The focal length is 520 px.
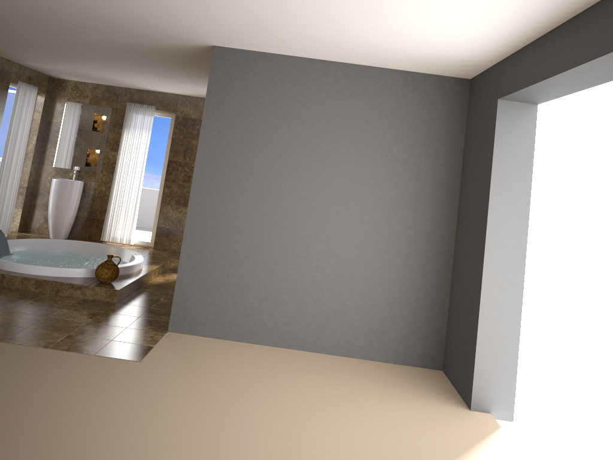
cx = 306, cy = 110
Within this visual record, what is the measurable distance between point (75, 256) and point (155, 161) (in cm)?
1687

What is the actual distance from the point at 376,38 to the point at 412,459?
261 cm

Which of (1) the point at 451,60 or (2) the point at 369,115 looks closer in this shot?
(1) the point at 451,60

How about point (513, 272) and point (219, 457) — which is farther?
point (513, 272)

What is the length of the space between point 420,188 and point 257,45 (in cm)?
188

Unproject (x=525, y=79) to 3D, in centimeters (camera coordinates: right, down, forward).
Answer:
(144, -21, 339)

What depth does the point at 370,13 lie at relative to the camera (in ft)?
10.7

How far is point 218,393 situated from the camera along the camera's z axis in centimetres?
331

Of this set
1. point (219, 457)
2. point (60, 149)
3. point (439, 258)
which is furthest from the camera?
point (60, 149)

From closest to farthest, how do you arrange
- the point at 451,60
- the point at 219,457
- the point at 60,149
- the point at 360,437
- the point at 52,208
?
the point at 219,457 < the point at 360,437 < the point at 451,60 < the point at 52,208 < the point at 60,149

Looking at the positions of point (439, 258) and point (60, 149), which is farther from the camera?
point (60, 149)

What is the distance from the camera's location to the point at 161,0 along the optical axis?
357 centimetres

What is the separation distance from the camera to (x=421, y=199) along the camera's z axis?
451 centimetres

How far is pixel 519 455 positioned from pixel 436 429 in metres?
0.49

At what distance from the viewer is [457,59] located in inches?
159

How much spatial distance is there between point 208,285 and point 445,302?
202cm

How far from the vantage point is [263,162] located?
455 centimetres

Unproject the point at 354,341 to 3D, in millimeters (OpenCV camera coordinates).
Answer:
(401, 1941, 4355)

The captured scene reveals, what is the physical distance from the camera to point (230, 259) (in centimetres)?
444

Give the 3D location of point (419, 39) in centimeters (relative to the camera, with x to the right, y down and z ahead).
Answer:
(80, -51, 365)

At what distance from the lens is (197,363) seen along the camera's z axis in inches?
148

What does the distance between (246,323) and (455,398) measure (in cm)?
173

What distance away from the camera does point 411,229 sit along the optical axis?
448 cm
